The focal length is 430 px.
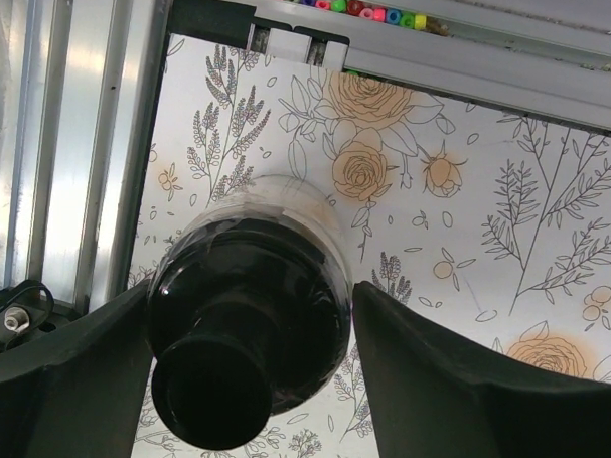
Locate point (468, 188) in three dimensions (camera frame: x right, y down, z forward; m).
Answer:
(0.077, -0.019, 0.215)

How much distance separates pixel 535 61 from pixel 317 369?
8.47 inches

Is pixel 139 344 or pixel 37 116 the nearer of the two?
pixel 139 344

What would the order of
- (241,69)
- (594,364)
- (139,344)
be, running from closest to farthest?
(139,344) → (241,69) → (594,364)

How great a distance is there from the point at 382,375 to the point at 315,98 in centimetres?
13.9

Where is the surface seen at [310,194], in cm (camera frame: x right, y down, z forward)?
(0.2, -1.6, 20.3)

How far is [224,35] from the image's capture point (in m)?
0.213

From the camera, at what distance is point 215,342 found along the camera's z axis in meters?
0.085

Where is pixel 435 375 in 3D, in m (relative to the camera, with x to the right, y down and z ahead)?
(0.023, 0.026, 0.078)

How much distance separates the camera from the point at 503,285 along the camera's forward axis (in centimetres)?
22.5

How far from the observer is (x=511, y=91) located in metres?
0.222

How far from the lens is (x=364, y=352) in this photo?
12.7cm

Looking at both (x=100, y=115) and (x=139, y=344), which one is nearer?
(x=139, y=344)

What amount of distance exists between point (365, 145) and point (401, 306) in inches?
4.33

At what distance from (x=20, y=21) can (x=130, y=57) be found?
5.7 centimetres

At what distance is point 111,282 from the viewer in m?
0.230

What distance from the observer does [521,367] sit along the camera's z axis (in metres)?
0.082

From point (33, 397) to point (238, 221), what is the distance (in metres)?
0.070

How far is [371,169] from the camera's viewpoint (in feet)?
0.702

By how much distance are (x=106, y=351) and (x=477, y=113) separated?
0.187 m

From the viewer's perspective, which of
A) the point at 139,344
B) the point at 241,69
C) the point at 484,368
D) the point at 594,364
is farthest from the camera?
the point at 594,364

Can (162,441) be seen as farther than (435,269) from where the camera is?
Yes

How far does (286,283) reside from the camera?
0.366 ft
